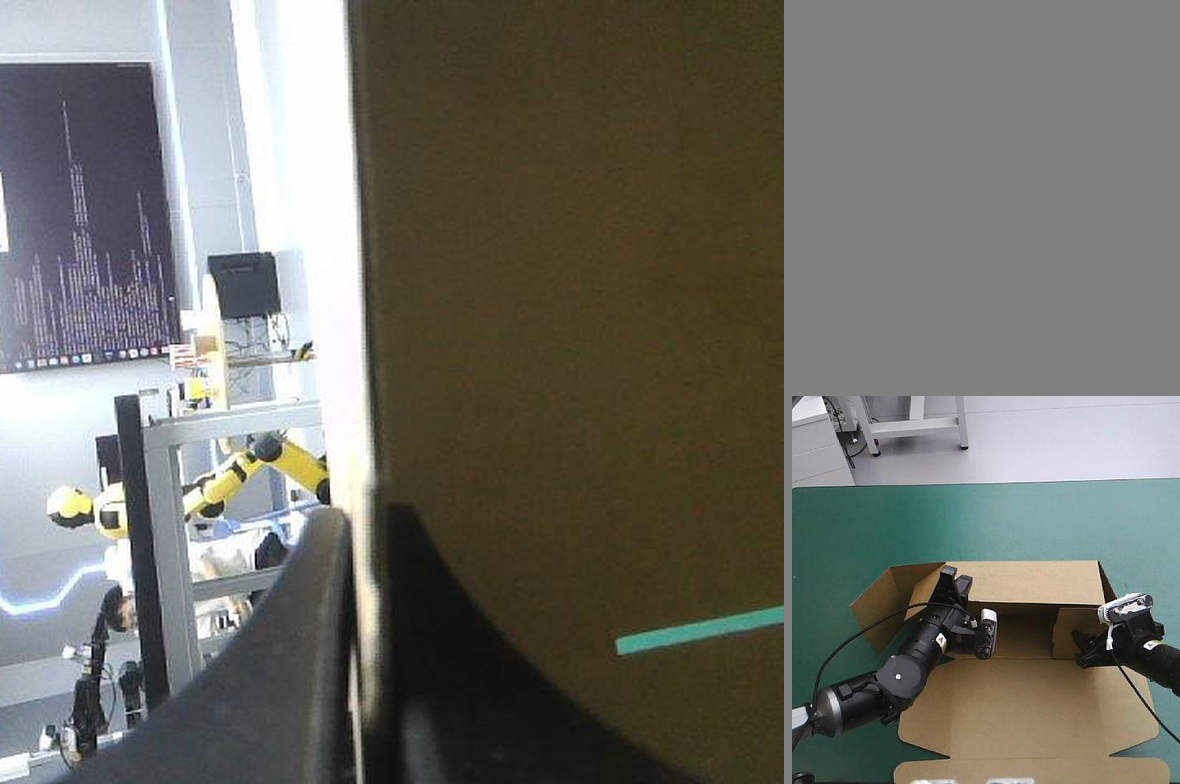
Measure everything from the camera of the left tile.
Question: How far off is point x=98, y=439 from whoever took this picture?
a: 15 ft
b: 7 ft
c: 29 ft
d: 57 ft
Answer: a: 15 ft

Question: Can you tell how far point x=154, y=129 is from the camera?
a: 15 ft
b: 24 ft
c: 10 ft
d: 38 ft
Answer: a: 15 ft

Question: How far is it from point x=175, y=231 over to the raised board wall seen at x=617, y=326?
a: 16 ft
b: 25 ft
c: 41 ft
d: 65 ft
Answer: a: 16 ft

